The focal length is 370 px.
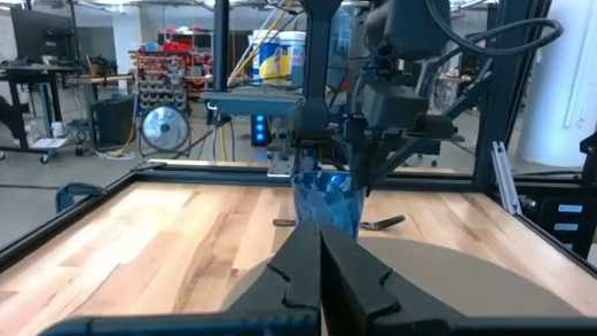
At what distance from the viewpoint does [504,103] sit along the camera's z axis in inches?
24.08

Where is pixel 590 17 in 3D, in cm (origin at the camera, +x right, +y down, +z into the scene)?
(158.3, -81.4, 204.8)

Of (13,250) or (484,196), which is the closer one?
(13,250)

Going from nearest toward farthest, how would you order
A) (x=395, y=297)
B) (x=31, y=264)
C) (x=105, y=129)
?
1. (x=395, y=297)
2. (x=31, y=264)
3. (x=105, y=129)

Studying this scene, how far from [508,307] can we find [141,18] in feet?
12.323

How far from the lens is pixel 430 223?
0.460m

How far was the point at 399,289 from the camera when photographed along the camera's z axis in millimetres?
67

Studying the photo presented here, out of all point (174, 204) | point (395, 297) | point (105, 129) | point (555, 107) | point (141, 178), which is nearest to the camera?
point (395, 297)

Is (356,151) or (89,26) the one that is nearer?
(356,151)

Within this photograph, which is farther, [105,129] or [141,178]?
[105,129]

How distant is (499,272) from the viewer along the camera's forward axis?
1.203 ft

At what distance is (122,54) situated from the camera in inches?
136.69

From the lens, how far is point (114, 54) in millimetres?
3551

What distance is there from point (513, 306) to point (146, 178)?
527 millimetres

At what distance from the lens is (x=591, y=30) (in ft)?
6.727

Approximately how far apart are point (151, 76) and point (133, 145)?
93.7 cm

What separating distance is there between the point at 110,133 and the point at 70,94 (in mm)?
649

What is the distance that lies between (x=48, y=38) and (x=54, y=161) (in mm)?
1028

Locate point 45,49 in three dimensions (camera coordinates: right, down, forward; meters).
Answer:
(-2.108, -0.982, 3.016)

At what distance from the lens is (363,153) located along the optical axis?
1.380 ft

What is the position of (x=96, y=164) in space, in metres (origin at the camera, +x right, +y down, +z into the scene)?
(-1.612, -0.028, 2.907)

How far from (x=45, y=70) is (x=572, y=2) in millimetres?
3729

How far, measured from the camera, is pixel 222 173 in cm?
60.7
